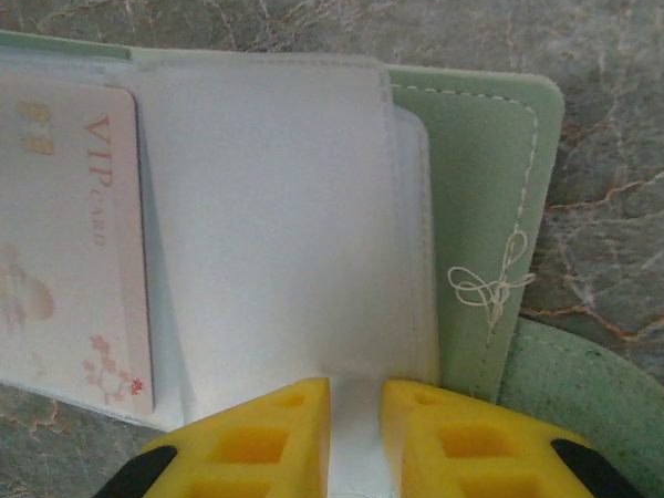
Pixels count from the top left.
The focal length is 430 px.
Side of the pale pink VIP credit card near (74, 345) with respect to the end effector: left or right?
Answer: left
